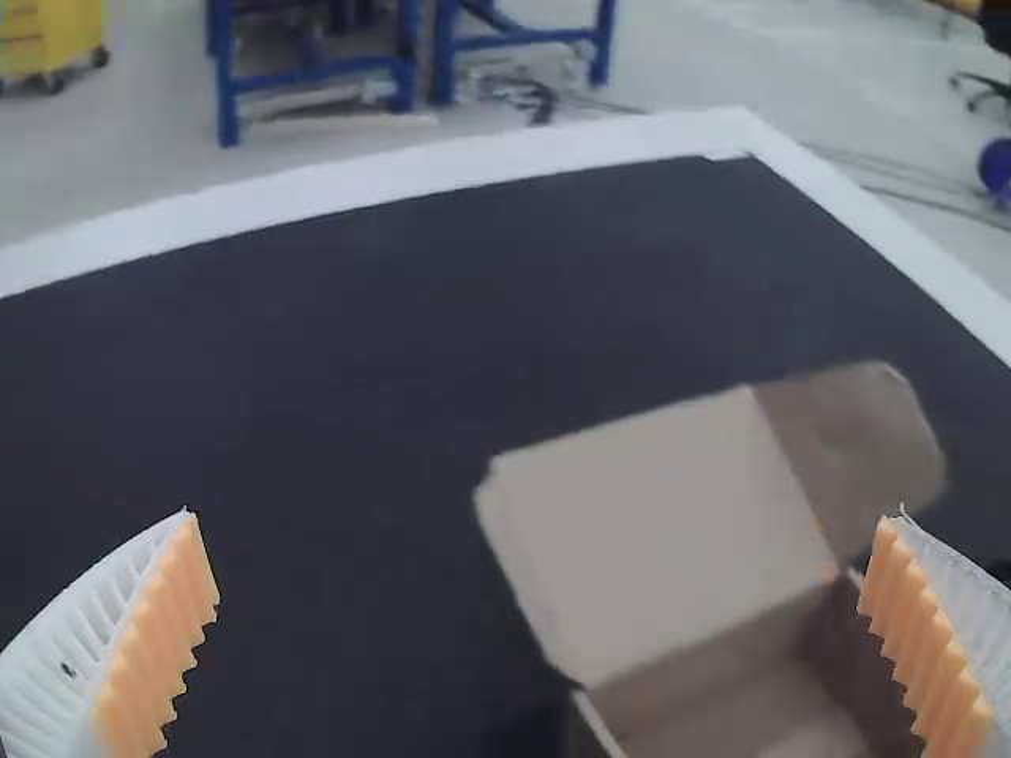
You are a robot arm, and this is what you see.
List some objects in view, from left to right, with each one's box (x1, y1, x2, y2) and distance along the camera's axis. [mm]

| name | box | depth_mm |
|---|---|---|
| blue metal frame | [204, 0, 420, 147] | 3174 |
| blue metal frame | [431, 0, 618, 106] | 3605 |
| open cardboard box | [477, 363, 945, 758] | 438 |

